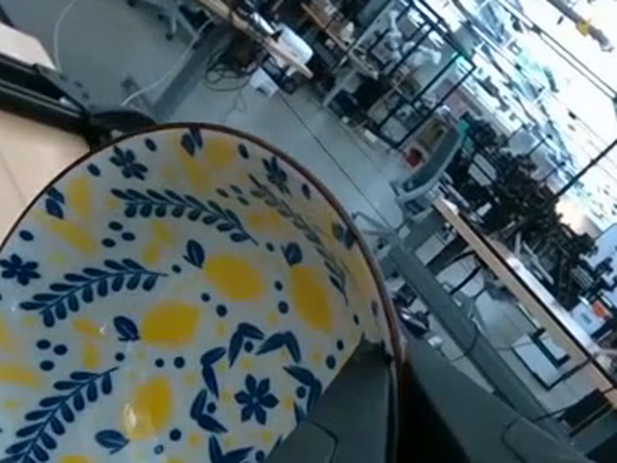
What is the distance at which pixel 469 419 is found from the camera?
7.0cm

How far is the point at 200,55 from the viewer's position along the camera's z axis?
2.988 metres

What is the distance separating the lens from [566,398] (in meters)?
2.448

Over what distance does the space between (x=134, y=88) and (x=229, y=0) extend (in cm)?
89.5

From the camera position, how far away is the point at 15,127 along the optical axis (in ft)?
1.807

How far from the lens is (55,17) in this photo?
319.2 cm

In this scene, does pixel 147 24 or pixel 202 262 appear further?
pixel 147 24

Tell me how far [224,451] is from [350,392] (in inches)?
2.89

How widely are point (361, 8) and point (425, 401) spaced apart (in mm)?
5531

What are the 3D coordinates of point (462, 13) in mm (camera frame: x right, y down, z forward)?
(1340, -1884, 5131)

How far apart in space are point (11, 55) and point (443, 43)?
4.931 meters

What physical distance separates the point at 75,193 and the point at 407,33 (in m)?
5.375

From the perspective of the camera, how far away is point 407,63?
5.171m

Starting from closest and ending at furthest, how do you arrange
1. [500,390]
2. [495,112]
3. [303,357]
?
[303,357] → [500,390] → [495,112]

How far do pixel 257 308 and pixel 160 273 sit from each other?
2.7cm

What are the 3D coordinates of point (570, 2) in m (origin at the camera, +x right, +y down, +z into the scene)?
(2.044, -1.779, 4.567)

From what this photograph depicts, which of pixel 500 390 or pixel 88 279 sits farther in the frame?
pixel 500 390

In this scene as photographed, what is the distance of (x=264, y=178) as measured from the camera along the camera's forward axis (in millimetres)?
130

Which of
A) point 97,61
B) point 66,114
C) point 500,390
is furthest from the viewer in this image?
point 97,61

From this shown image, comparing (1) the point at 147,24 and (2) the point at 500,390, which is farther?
(1) the point at 147,24

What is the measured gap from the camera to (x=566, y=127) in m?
4.524

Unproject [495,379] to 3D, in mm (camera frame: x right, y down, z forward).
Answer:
(776, 616, 2372)

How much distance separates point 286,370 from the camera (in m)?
0.139
